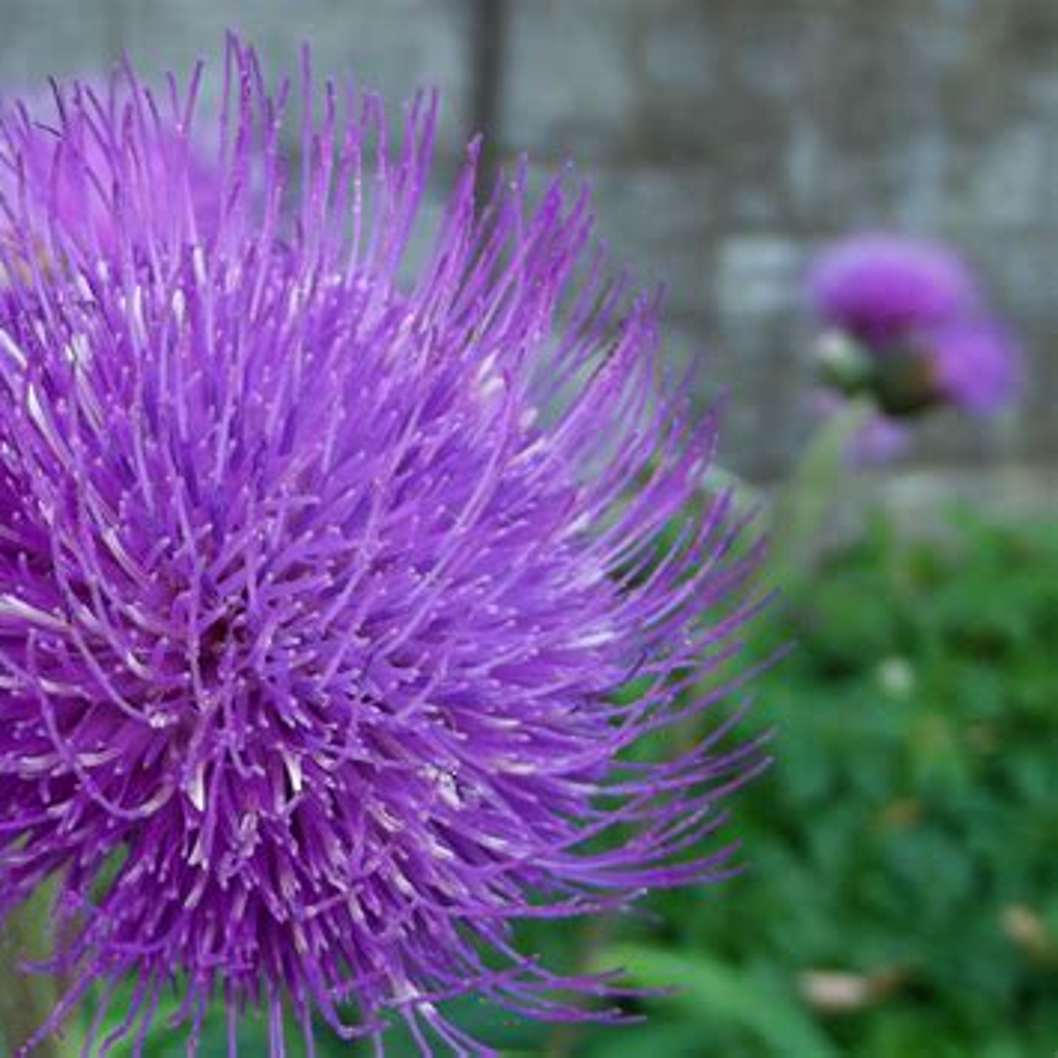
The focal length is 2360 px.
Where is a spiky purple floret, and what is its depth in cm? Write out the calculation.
Pixel: (889, 287)
Endpoints: (809, 287), (976, 284)
Size in pixels = √((976 − 809)² + (287 − 284)²) = 167 px
True size ≈ 3.2 cm
Depth = focal length × true size / size in pixels = 2360 × 3.2 / 167 = 45.2 cm
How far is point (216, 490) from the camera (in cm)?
23.8
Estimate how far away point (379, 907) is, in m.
0.239
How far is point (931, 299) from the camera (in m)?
0.446
